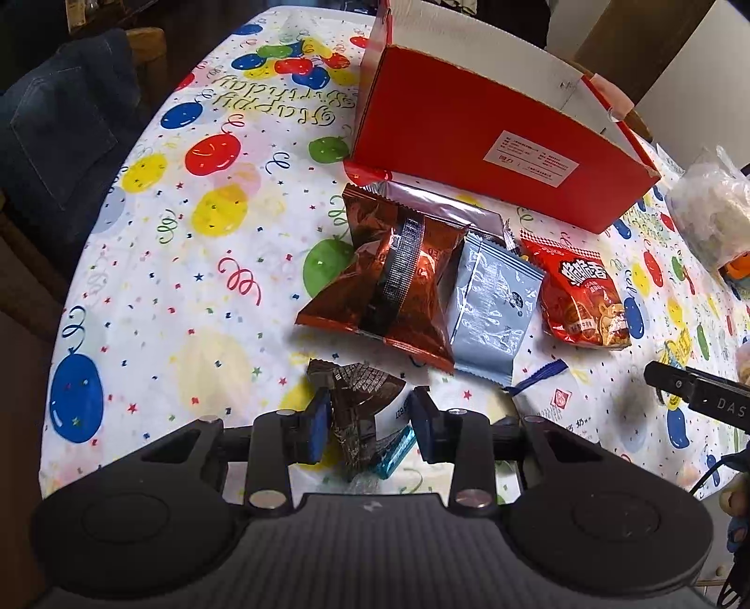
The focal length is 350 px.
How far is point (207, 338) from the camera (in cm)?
18.2
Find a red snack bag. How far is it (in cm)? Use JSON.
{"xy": [581, 305], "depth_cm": 22.5}
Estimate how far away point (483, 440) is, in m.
0.085
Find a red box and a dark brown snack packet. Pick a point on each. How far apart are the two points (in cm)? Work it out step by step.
Red box: at (462, 104), depth ≈ 20.7 cm
Dark brown snack packet: at (384, 297), depth ≈ 17.4 cm
Difference in the image plane ≈ 14.8 cm
Depth difference = 20.7 - 17.4 = 3.3 cm
Distance = sqrt(difference in the image plane^2 + depth difference^2) = sqrt(14.8^2 + 3.3^2) = 15.2 cm
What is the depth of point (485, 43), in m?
0.316
